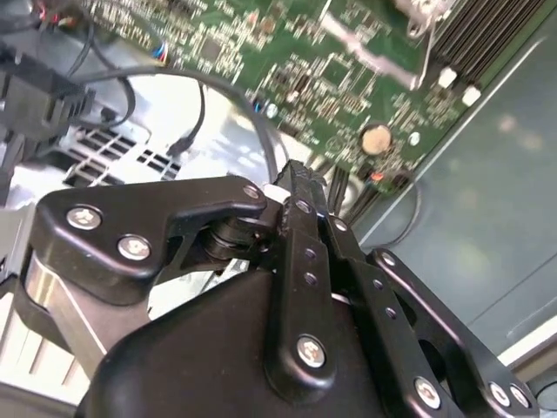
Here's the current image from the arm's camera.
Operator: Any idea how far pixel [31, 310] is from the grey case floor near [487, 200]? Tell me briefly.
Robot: Straight-line distance, pixel [31, 310] to the grey case floor near [487, 200]: 272 mm.
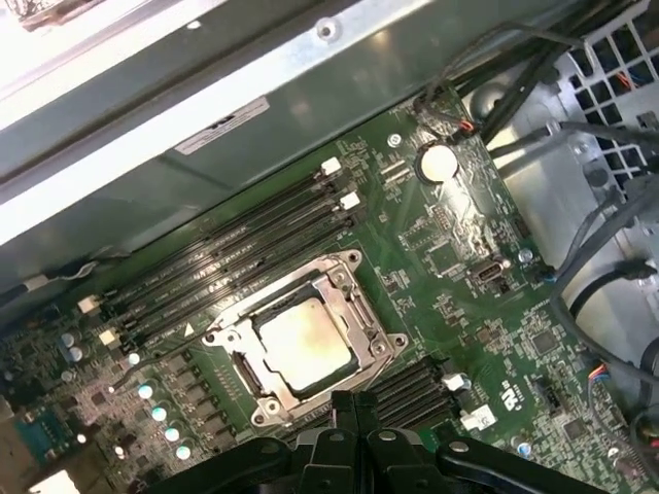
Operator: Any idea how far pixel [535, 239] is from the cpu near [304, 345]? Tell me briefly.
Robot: Straight-line distance, pixel [535, 239] to the cpu near [304, 345]: 154 mm.
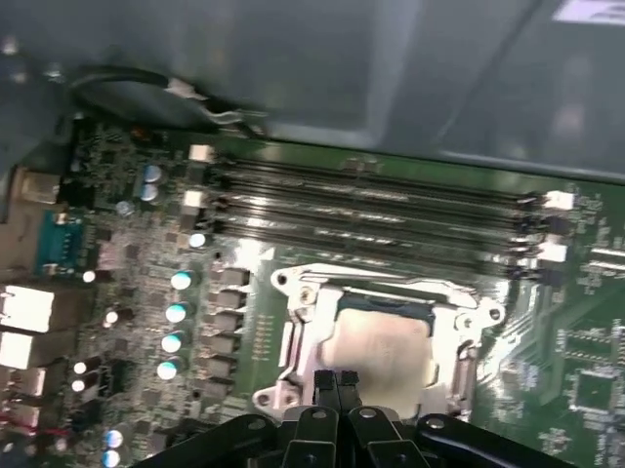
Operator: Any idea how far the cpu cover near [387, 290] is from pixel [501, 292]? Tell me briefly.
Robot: Straight-line distance, the cpu cover near [387, 290] to pixel [501, 292]: 49 mm.
